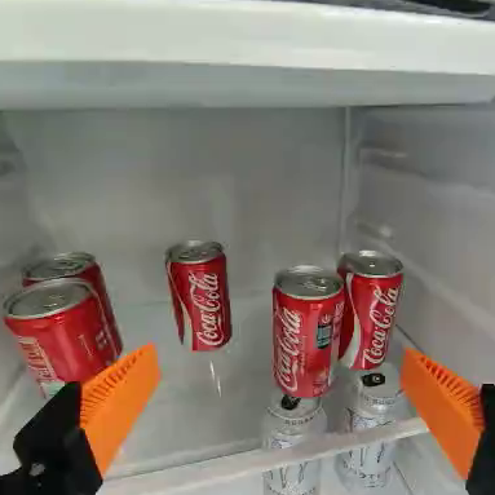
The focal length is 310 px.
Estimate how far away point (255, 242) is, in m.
0.435
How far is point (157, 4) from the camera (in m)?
0.086
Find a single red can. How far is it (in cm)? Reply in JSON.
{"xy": [200, 303], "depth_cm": 29.4}
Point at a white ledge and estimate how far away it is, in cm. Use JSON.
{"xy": [244, 47], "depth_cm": 9.5}
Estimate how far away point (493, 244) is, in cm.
22.2
